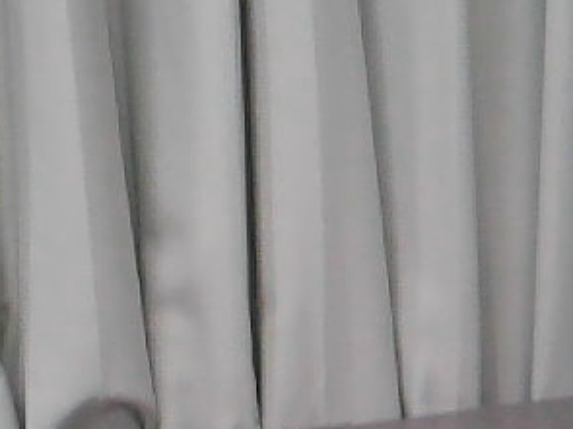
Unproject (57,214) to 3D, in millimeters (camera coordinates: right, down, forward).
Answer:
(-160, 0, 678)

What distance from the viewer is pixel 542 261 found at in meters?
0.792

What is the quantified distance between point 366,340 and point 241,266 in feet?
0.397

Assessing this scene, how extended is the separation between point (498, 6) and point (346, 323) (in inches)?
10.93

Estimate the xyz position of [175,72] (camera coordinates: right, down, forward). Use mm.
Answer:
(-81, -103, 710)

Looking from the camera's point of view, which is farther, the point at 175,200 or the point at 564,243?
the point at 564,243

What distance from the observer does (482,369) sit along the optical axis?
81.6cm

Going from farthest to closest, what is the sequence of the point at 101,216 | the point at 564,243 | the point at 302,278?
the point at 564,243 → the point at 302,278 → the point at 101,216

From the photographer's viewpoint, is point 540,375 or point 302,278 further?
point 540,375

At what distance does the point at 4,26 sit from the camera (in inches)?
27.09

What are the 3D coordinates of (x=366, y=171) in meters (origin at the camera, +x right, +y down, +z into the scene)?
(0.062, -0.033, 0.742)

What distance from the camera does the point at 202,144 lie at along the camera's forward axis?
709mm

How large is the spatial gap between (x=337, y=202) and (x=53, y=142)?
8.33 inches

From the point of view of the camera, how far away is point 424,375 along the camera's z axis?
789 millimetres

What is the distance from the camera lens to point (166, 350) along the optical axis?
739 mm

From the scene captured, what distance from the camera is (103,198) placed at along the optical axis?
0.685m

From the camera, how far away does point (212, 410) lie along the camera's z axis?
0.746 meters

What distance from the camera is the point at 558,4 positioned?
0.755 metres

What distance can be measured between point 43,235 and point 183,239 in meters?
0.103

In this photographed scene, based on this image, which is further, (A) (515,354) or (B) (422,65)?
(A) (515,354)

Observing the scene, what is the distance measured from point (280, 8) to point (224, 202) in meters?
0.146

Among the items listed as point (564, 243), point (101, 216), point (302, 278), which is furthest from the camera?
point (564, 243)

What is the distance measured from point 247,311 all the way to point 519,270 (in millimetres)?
237
